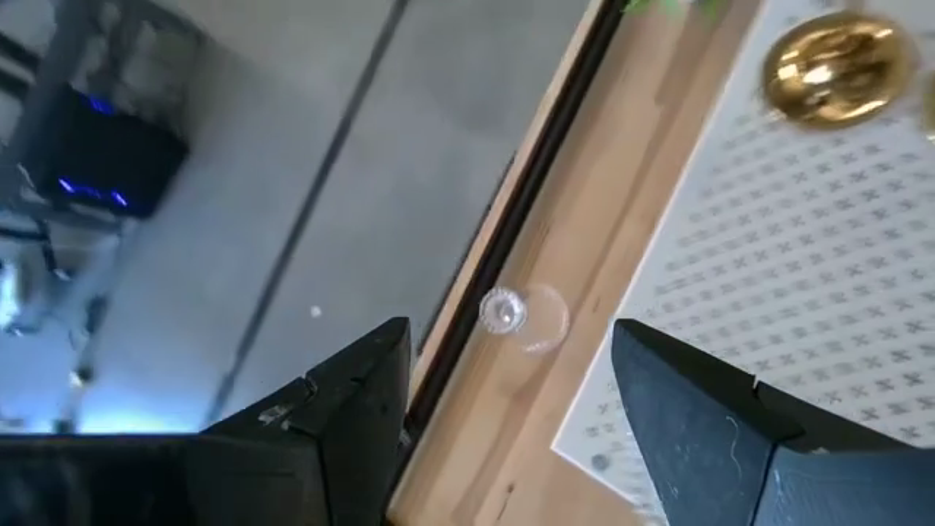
Operator: Am I to the right of the brass holder seen at (839,65), meaning I should slide left? Answer yes or no.
Robot: No
Operator: Self-check: in my camera frame, up or down to aim at the brass holder seen at (839,65)?
Robot: up
